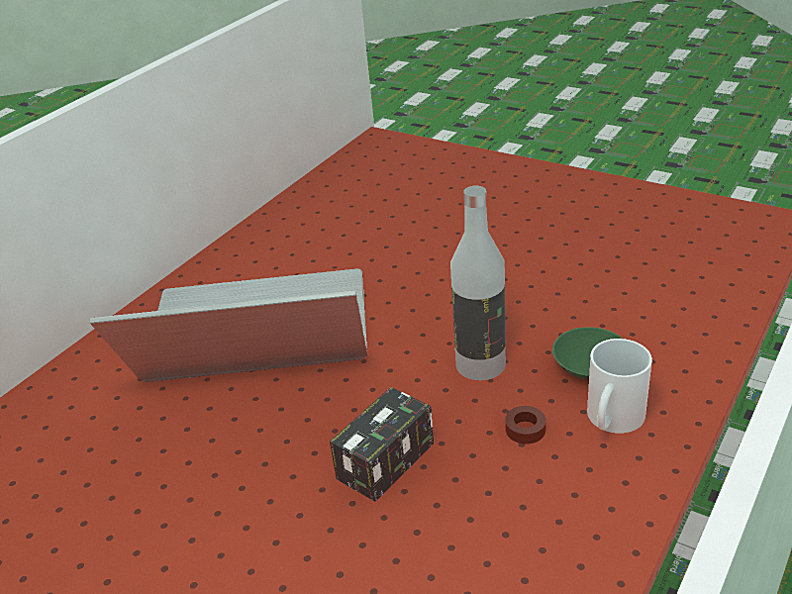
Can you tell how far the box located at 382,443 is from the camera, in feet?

Approx. 3.7 ft

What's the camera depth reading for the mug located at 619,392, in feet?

Approx. 3.8 ft

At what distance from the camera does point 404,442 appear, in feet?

Approx. 3.8 ft

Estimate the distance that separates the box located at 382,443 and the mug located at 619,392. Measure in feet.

Approx. 1.1 ft

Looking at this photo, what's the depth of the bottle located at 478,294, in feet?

Approx. 4.0 ft

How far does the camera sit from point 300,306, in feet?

Approx. 3.9 ft

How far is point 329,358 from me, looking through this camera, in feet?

Approx. 4.5 ft

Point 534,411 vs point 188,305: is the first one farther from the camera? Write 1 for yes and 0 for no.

0

